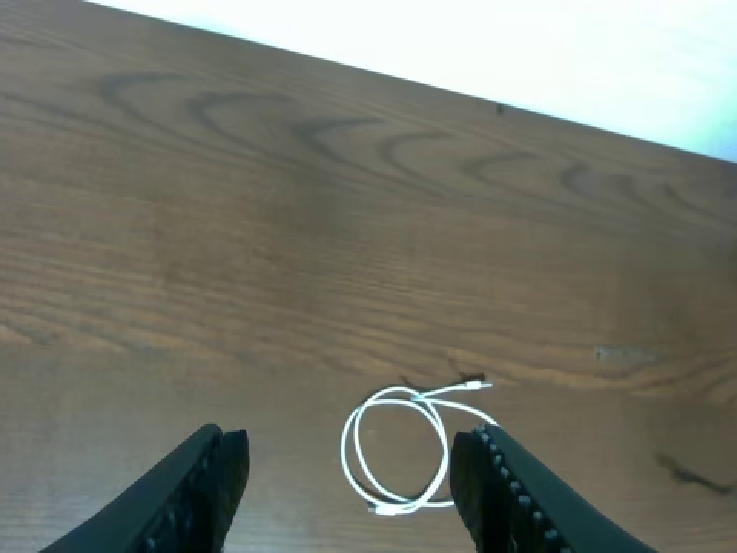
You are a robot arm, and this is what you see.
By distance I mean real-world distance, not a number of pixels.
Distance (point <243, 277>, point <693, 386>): 53cm.
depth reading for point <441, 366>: 50cm.
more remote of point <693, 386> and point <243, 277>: Point <693, 386>.
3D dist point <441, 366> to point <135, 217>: 32cm.
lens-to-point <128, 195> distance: 45cm.
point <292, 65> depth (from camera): 56cm.
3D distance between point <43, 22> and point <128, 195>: 20cm.
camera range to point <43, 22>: 48cm.
